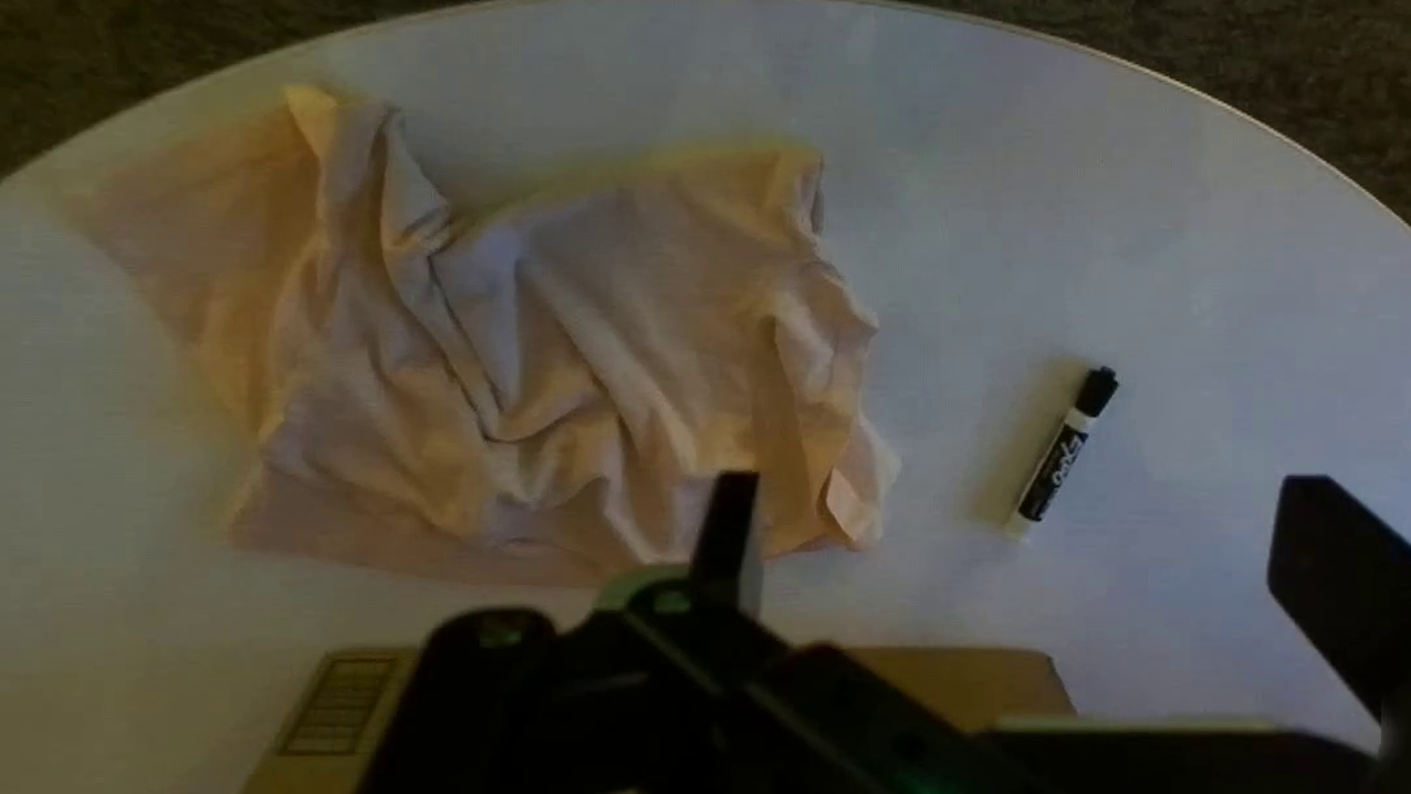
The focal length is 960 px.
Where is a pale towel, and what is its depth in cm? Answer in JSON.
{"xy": [501, 375], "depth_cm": 54.0}
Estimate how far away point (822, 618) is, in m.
0.630
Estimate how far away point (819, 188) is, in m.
0.512
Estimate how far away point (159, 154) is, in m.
0.479
